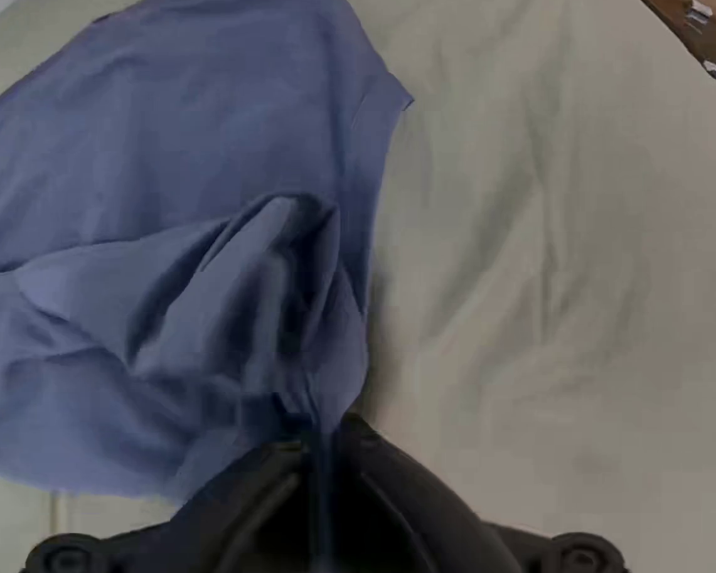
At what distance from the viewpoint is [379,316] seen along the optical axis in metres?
0.140

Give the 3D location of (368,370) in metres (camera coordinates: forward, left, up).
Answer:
(0.135, -0.004, -0.032)

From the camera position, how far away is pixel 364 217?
0.149m

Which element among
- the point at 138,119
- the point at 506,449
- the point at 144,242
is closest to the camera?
the point at 506,449

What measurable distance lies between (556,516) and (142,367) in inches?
7.30

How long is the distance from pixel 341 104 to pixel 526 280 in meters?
0.122

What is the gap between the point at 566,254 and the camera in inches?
5.64

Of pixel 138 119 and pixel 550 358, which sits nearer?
pixel 550 358

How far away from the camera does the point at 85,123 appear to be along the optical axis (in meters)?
0.174

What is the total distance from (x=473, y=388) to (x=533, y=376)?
0.085ft

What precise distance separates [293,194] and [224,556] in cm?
13.4

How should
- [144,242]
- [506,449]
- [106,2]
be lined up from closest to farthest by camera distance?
[506,449]
[144,242]
[106,2]

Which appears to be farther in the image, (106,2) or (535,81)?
(106,2)

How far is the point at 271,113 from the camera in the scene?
165 mm

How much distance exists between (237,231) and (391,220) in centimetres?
6.6

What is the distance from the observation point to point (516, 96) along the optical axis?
168 mm

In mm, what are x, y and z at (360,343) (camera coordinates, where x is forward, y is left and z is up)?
(133, -1, -21)

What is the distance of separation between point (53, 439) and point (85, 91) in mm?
237

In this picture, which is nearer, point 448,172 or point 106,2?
point 448,172

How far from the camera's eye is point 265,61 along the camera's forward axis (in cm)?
17.6

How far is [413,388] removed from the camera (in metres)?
0.132

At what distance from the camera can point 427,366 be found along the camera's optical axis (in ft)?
0.441

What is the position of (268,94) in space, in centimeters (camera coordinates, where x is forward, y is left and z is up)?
(16.9, 4.6, 10.3)
